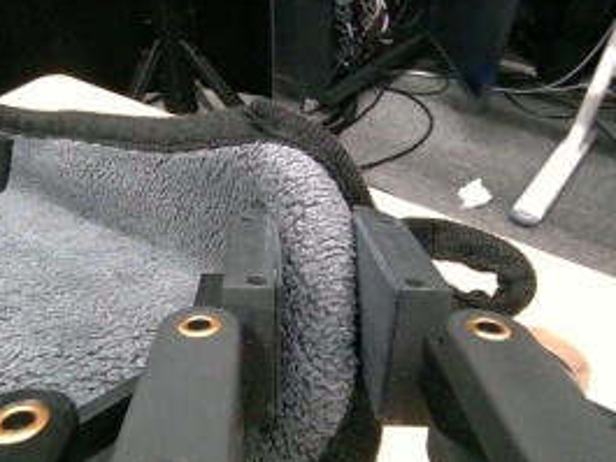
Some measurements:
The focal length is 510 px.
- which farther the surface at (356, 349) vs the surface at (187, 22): The surface at (187, 22).
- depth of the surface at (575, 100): 5.5 feet.
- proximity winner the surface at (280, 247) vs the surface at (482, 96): The surface at (280, 247).
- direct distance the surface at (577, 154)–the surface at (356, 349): 4.9 feet.
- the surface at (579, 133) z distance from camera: 4.5 feet.
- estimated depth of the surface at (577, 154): 4.6 feet.
